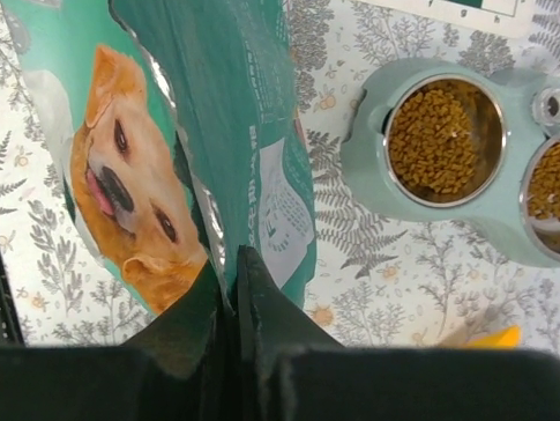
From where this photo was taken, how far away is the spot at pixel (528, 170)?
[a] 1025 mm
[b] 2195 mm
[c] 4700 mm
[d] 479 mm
d
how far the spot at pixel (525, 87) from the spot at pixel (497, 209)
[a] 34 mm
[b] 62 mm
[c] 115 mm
c
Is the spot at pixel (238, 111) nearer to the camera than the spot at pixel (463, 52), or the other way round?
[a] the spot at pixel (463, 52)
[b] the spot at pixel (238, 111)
b
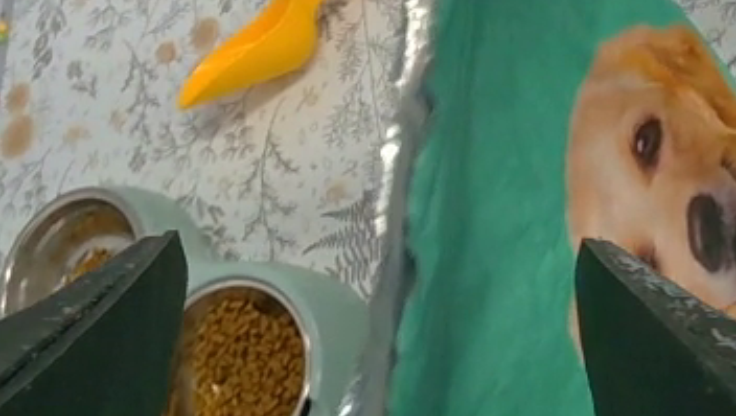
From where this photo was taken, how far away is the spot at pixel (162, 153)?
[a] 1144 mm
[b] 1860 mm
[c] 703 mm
c
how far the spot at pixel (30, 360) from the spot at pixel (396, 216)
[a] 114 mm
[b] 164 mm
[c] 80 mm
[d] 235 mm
c
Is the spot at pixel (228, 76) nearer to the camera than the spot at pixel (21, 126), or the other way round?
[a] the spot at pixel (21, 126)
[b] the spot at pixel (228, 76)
b
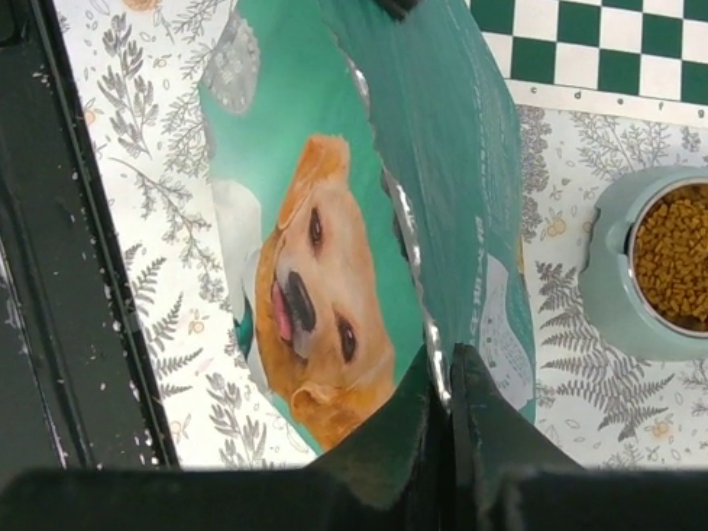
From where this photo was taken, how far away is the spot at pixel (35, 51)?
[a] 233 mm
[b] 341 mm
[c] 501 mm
c
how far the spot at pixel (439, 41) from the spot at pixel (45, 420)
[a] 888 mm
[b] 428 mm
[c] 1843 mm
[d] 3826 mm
b
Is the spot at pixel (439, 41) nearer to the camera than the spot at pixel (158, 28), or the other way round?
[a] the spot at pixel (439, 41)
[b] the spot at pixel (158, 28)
a
